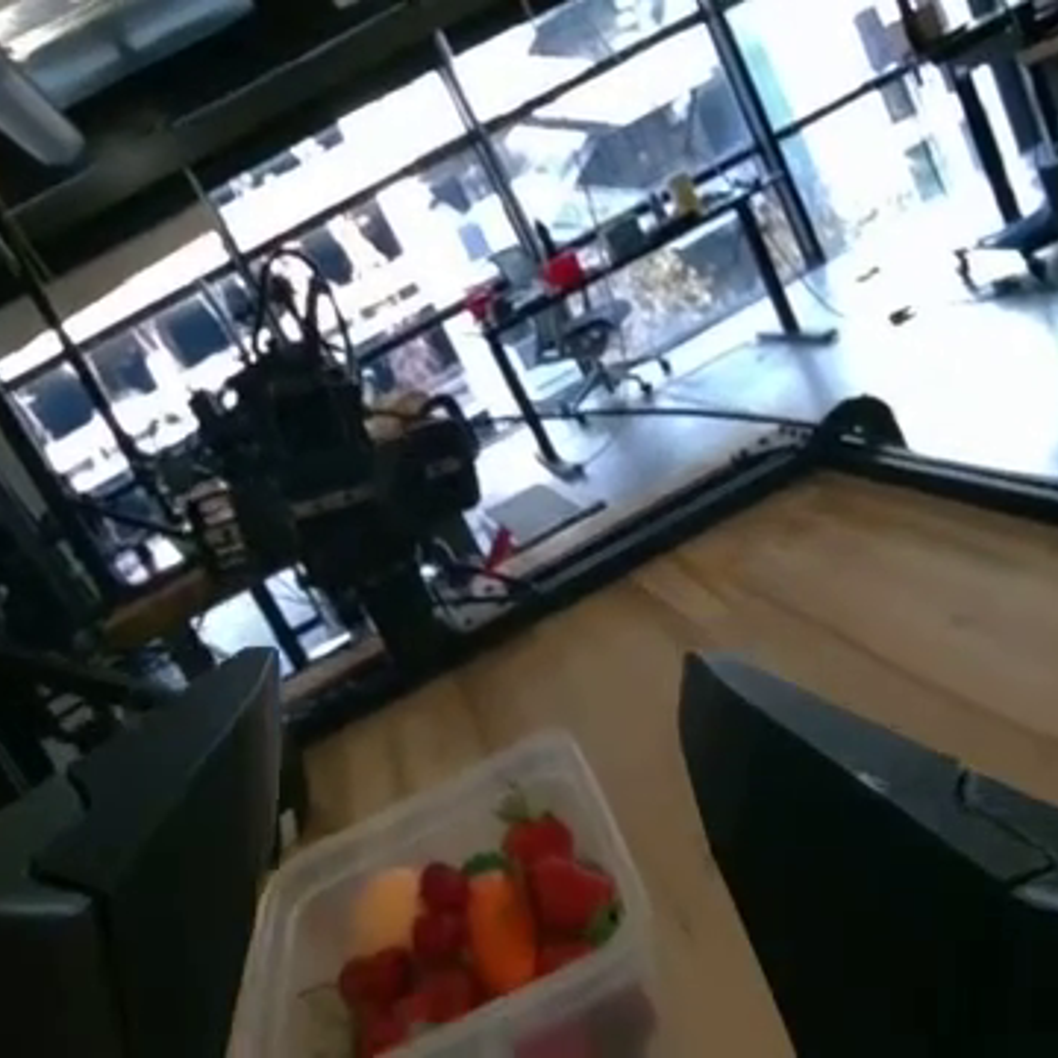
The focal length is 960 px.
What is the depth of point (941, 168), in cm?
475.2
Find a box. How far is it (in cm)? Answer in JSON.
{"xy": [592, 997], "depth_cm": 31.5}
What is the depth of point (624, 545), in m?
0.81
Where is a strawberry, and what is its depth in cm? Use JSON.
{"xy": [574, 891], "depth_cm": 39.4}
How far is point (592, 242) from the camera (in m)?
4.74
